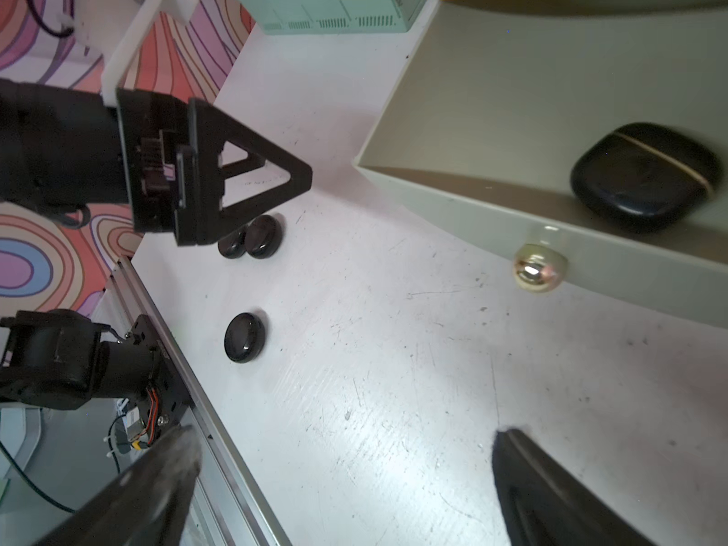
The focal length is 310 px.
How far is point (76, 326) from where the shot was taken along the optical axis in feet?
1.089

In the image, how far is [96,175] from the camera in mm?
165

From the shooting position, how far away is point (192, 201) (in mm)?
160

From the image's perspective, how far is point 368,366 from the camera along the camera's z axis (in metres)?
0.249

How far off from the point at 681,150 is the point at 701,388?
109 millimetres

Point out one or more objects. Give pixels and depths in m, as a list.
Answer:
- case (643,178): 0.160 m
- gold knob (539,272): 0.150 m

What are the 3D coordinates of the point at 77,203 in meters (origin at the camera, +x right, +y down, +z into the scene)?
(-0.170, -0.039, 0.173)

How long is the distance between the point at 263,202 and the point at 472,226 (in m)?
0.127

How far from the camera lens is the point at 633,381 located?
0.168m

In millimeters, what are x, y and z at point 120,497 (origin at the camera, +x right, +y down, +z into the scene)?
(-53, 46, 65)

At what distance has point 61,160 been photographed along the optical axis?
155 mm

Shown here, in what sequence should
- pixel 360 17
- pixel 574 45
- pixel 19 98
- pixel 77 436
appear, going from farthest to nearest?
pixel 77 436, pixel 360 17, pixel 574 45, pixel 19 98

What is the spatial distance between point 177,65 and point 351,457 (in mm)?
672

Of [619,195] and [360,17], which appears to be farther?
[360,17]

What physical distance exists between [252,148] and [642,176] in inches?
8.20

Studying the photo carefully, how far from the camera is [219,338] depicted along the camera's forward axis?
358 millimetres

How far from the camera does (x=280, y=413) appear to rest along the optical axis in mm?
280

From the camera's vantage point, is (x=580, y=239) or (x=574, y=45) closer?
(x=580, y=239)
